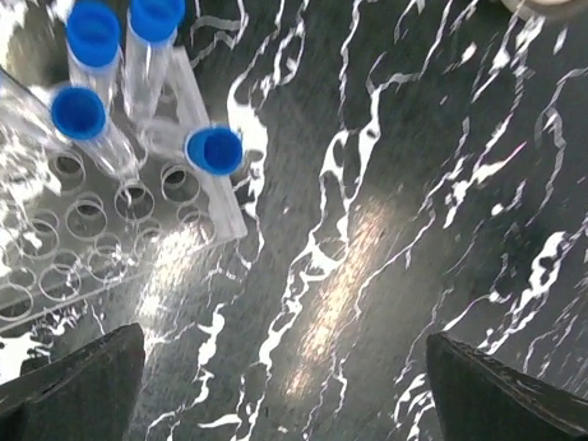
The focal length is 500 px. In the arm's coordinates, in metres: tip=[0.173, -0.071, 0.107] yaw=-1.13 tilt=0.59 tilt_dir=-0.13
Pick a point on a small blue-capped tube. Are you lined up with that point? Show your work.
Small blue-capped tube: pixel (92, 26)
Where the gripper would land: (217, 236)
Error right in the image ≈ -0.044 m
Error up in the image ≈ 0.084 m
Image right, in the arm's axes = (cos(yaw), sin(yaw)) = (cos(-1.13), sin(-1.13)) = (0.427, -0.904)
Image up, in the arm's axes = (-sin(yaw), cos(yaw)) = (0.904, 0.427)
Move = error right × image right + error up × image up = -0.044 × (0.427, -0.904) + 0.084 × (0.904, 0.427) = (0.057, 0.076) m
Target = tip + move = (0.173, -0.071) + (0.057, 0.076) = (0.230, 0.005) m
Distance to move = √(0.057² + 0.076²) = 0.095 m
Lined up (within 0.02 m)? 0.095 ≥ 0.02, so no
